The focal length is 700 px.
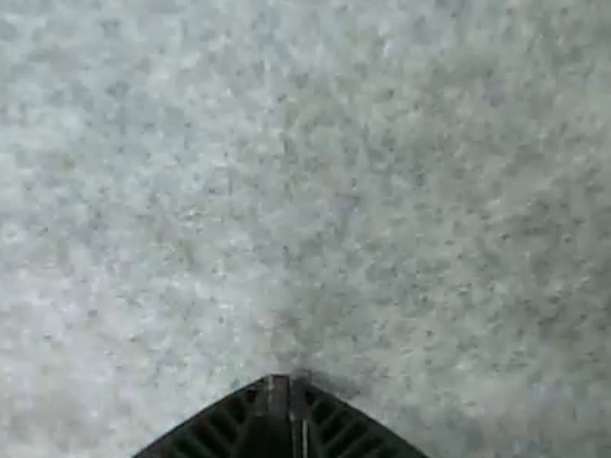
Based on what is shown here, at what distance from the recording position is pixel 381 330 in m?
0.127

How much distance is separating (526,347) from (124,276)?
0.073 m

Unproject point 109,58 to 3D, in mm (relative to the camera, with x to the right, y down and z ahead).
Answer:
(-31, -27, 113)

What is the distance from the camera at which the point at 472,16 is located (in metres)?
0.110

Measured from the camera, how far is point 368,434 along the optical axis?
10.5cm

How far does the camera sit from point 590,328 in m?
0.125

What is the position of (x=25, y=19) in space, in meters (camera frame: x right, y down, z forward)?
(-0.044, -0.033, 0.112)

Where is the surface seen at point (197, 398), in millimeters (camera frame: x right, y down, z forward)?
(-20, 32, 132)

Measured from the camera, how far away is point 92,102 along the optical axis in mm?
116

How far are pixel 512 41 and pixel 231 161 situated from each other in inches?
1.93

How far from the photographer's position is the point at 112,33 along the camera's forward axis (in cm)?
11.2

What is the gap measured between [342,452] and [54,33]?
7.8 centimetres

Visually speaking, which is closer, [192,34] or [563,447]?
[192,34]

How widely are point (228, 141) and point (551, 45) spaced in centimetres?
5.4

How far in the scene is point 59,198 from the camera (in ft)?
0.395

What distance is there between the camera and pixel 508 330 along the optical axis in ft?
0.413

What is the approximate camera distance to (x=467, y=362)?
0.420ft

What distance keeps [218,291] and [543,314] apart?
58mm
